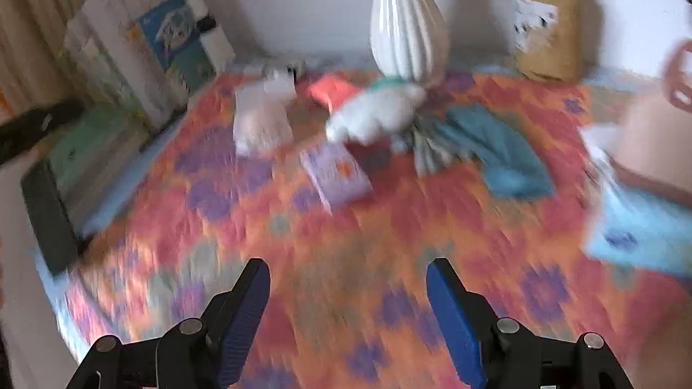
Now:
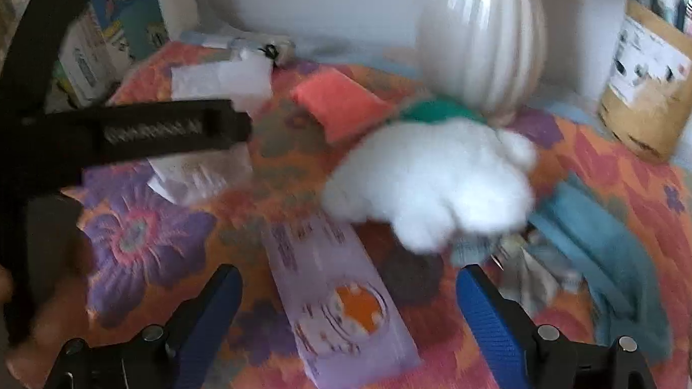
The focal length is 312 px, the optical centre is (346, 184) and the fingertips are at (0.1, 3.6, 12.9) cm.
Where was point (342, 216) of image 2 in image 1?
[335, 138]
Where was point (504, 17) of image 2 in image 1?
[408, 27]
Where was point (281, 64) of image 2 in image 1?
[299, 76]
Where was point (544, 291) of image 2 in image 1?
[443, 158]
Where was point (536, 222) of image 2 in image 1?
[440, 128]
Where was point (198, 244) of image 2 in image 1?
[267, 172]
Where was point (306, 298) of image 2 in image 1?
[322, 173]
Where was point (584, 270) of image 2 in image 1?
[469, 146]
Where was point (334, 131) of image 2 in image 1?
[333, 107]
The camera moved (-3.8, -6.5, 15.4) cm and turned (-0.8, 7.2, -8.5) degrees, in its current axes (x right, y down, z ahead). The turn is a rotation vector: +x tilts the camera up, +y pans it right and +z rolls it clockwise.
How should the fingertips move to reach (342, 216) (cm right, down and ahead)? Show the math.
Match in image 1: (335, 138)
Lens distortion: small
With the camera's turn undone = (335, 138) rotated by (0.8, -7.2, 8.5) degrees = (303, 129)
Parallax in y = 129 − 216 = -87 px
Pixels from centre = 129 − 184 = -55 px
Depth = (focal length × move down − pixels from centre × move ahead) ÷ parallax = (312 × (-6.5) − (-55) × 15.4) ÷ (-87) = (-2028 − (-847)) ÷ (-87) = -1181 ÷ (-87) = 13.6 cm
Right of the camera = (x − centre x) × depth ÷ focal length = (342 − 346) × 13.6 ÷ 312 = -0.2 cm
Down from the camera = (y − centre y) × depth ÷ focal length = (216 − 184) × 13.6 ÷ 312 = 1.4 cm
Offset = (right, down, depth) − fingertips = (-0.2, 1.4, 13.6) − (0.1, 3.6, 12.9) = (-0.3, -2.2, 0.7) cm
Between the fingers? no
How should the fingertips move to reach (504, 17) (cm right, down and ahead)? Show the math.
Match in image 1: (408, 27)
Lens distortion: too large to triangulate
Estimated depth ≈ 14.1 cm
Right of the camera ≈ 8.9 cm
Down from the camera ≈ -9.4 cm
Offset = (right, down, depth) − fingertips = (8.9, -9.4, 14.1) − (0.1, 3.6, 12.9) = (8.8, -13.0, 1.2) cm
Between the fingers? no
